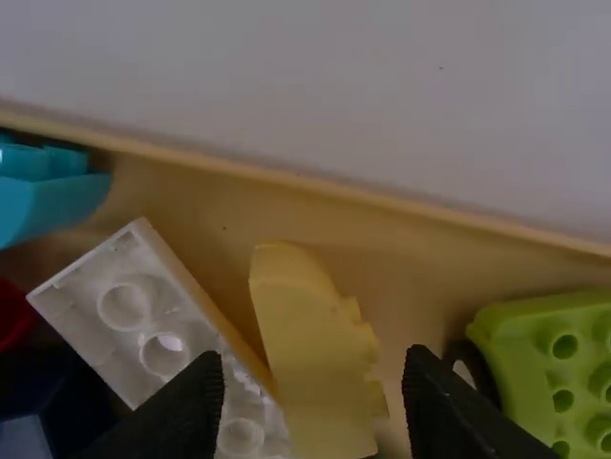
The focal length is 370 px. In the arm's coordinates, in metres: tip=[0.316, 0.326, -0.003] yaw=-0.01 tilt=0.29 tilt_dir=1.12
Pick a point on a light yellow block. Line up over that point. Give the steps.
Light yellow block: at (321, 349)
Spot straight below the gripper: (315, 368)
Offset right in the picture ≈ 0.001 m
Offset up in the picture ≈ 0.009 m
Picture right, in the arm's axes = (cos(yaw), sin(yaw)) = (cos(-0.01), sin(-0.01)) = (1.000, -0.010)
Picture up, in the arm's axes = (-sin(yaw), cos(yaw)) = (0.010, 1.000)
Move = offset right * picture right + offset up * picture up = 0.001 * (1.000, -0.010) + 0.009 * (0.010, 1.000) = (0.001, 0.009) m
New position = tip + move = (0.316, 0.326) + (0.001, 0.009) = (0.317, 0.335) m
Length of the move = sqrt(0.001^2 + 0.009^2) = 0.009 m
Lined up already (within 0.02 m)? 0.009 < 0.02, so yes
